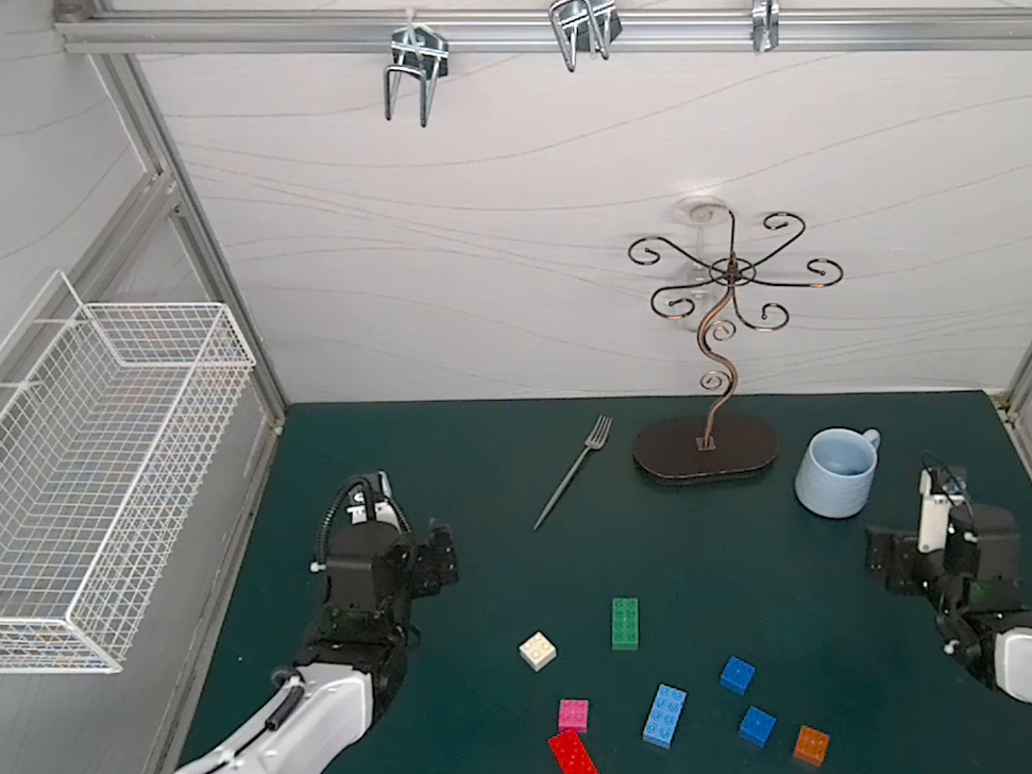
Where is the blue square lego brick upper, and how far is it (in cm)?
(738, 674), 92.7 cm
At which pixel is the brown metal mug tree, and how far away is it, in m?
(689, 448), 1.168 m
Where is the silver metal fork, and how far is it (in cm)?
(599, 433), 119.3 cm
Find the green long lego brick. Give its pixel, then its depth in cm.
(624, 610), 99.2 cm
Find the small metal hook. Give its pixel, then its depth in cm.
(764, 32), 79.9 cm
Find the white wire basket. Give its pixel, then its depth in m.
(33, 533), 0.688 m
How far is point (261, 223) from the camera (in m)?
1.018
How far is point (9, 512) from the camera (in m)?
0.680
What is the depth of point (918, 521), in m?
0.845
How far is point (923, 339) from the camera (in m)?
1.181
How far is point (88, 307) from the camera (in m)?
0.777
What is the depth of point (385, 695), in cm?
65.9
